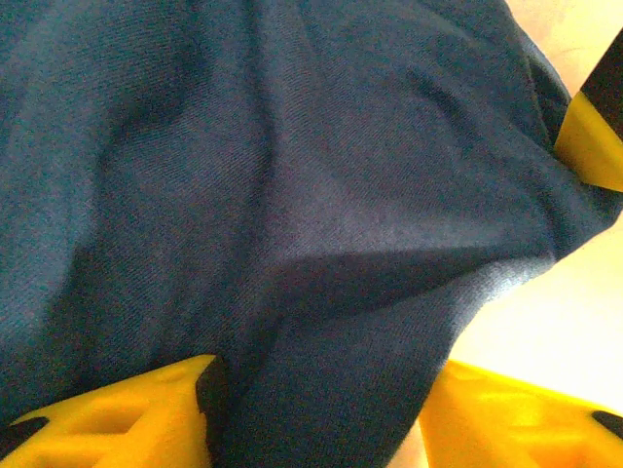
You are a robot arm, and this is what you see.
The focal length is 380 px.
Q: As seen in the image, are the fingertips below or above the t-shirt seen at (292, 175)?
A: below
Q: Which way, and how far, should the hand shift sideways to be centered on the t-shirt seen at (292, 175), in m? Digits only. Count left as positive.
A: +0.007
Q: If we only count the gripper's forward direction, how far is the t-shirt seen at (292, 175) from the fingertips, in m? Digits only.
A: 0.030
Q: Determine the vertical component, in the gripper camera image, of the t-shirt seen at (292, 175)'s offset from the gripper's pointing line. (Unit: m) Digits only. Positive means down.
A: -0.041
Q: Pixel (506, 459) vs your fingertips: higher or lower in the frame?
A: lower
